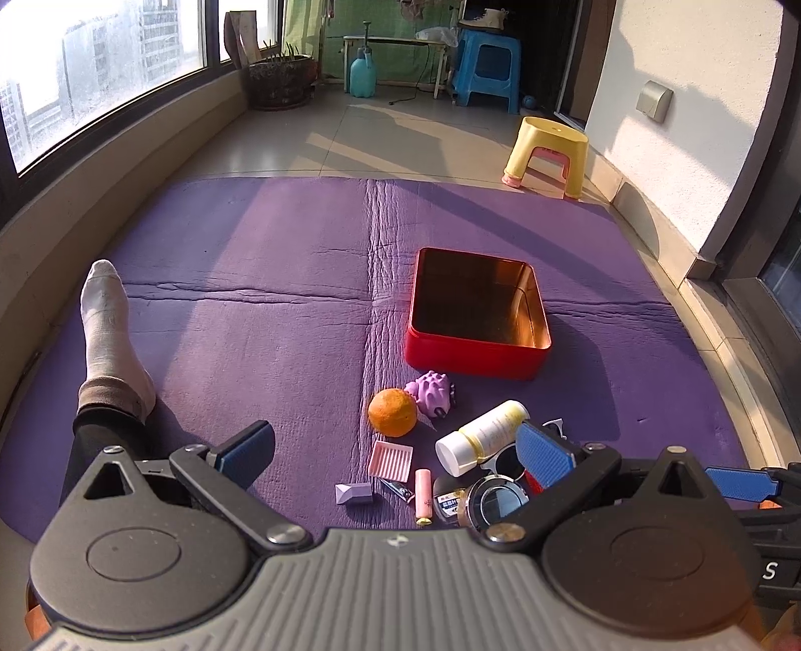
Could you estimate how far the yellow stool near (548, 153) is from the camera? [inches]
Looks like 34.5 in.
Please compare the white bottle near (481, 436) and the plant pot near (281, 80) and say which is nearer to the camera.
The white bottle.
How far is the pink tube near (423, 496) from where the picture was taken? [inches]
The depth is 14.4 in.
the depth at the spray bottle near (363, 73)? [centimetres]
That's 160.6 cm.
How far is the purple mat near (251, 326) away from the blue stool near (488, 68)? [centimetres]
178.0 cm
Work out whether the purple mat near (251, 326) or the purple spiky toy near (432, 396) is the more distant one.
The purple mat, by depth.
